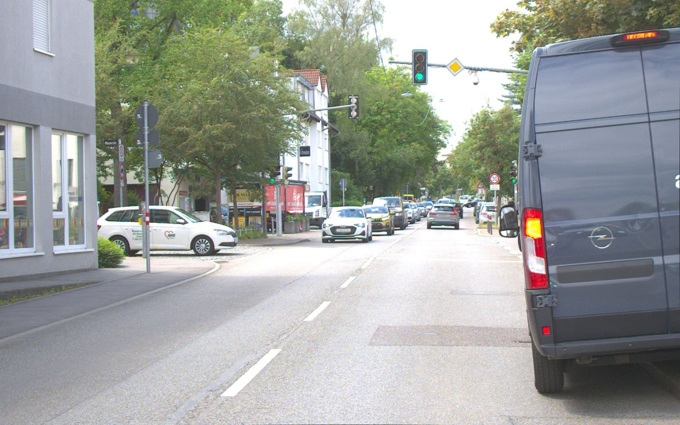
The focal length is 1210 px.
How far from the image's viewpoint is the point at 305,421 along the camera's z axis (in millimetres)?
8721

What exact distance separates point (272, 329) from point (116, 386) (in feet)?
15.6

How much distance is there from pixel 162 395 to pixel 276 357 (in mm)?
2434

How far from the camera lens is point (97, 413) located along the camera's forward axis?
9.36m

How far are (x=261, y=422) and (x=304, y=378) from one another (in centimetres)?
233

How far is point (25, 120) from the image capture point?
77.7ft

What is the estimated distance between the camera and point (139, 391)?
1037 centimetres

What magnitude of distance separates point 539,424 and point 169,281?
1643 centimetres

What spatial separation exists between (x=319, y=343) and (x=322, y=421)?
15.9 feet

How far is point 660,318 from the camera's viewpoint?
28.6ft

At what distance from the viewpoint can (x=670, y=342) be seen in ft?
28.5

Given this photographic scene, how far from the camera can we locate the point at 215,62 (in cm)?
4528

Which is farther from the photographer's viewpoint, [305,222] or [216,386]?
[305,222]

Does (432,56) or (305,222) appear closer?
(432,56)

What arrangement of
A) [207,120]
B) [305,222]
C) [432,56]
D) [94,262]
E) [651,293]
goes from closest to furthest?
1. [651,293]
2. [94,262]
3. [432,56]
4. [207,120]
5. [305,222]

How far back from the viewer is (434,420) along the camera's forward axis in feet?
28.7

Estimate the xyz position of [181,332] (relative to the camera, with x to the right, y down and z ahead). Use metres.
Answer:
(-1.98, 1.56, 15.31)

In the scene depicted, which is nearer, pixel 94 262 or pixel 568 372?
pixel 568 372

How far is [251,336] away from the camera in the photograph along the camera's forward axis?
14.4m

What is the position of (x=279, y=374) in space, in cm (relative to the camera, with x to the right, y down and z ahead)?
(-54, 152, 1118)

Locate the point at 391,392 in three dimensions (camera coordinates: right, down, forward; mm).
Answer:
(441, 1518, 10037)

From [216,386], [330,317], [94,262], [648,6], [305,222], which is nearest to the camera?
[216,386]

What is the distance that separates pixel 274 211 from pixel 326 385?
160 feet
